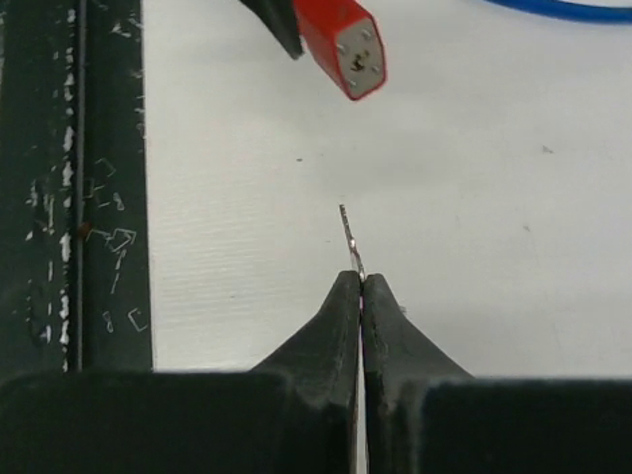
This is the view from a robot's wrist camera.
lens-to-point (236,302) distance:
31.4 cm.
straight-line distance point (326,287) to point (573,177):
18.7 cm.
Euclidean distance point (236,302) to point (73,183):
12.5 cm.
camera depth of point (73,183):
33.4 cm.
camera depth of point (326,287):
31.9 cm.
